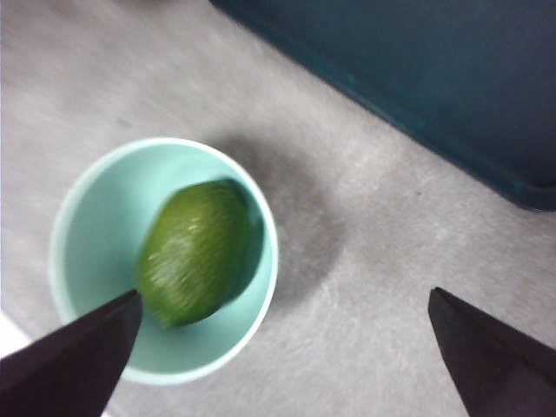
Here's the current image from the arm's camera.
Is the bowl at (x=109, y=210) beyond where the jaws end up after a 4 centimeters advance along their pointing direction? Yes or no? yes
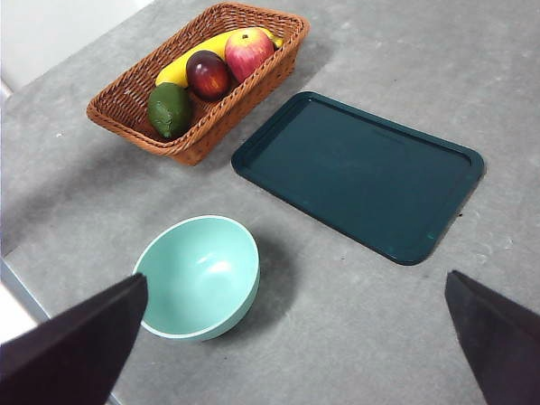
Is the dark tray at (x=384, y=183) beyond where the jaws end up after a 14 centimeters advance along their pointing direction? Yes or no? yes
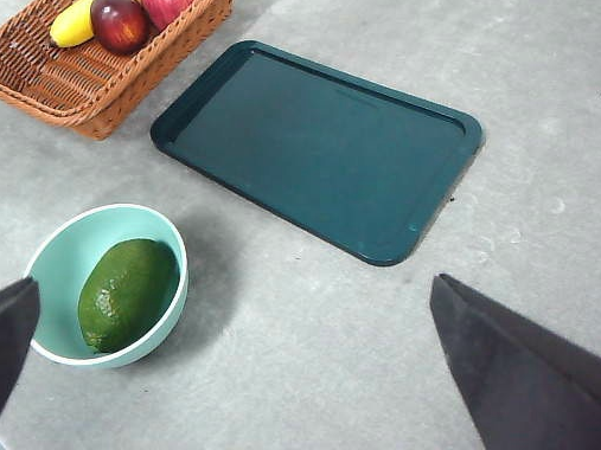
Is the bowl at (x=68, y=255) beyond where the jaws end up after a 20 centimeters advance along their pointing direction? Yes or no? yes
